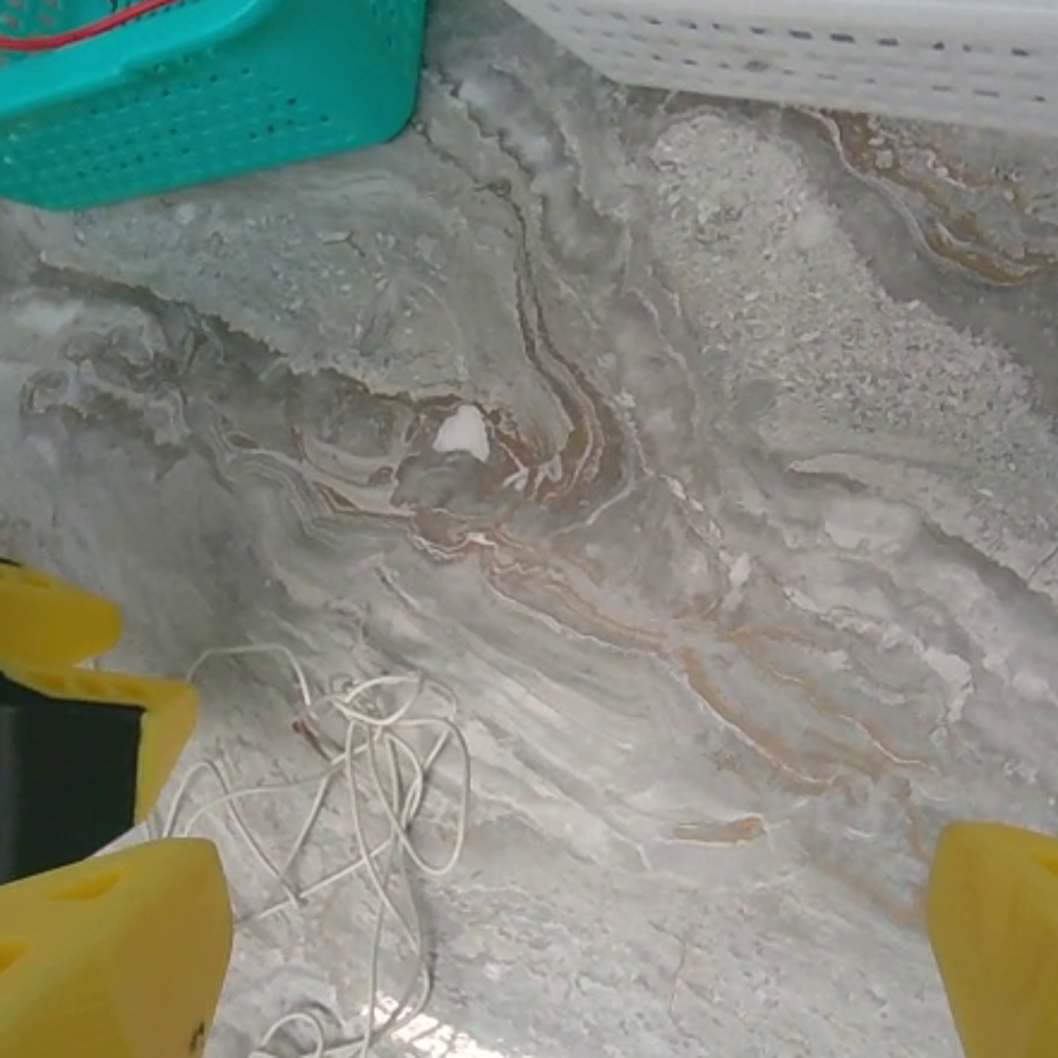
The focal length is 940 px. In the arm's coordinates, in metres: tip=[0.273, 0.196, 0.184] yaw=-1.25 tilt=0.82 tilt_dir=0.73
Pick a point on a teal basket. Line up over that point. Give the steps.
Teal basket: at (284, 63)
Spot straight below the gripper: (832, 831)
Offset right in the picture ≈ -0.130 m
Offset up in the picture ≈ 0.227 m
Picture right, in the arm's axes = (cos(yaw), sin(yaw)) = (cos(-1.25), sin(-1.25)) = (0.315, -0.949)
Picture up, in the arm's axes = (-sin(yaw), cos(yaw)) = (0.949, 0.315)
Move = offset right × picture right + offset up × picture up = -0.130 × (0.315, -0.949) + 0.227 × (0.949, 0.315) = (0.174, 0.195) m
Goal = tip + move = (0.273, 0.196) + (0.174, 0.195) = (0.447, 0.391) m
Length of the move = √(0.174² + 0.195²) = 0.261 m
Lined up before the move (within 0.02 m)? 0.261 ≥ 0.02, so no
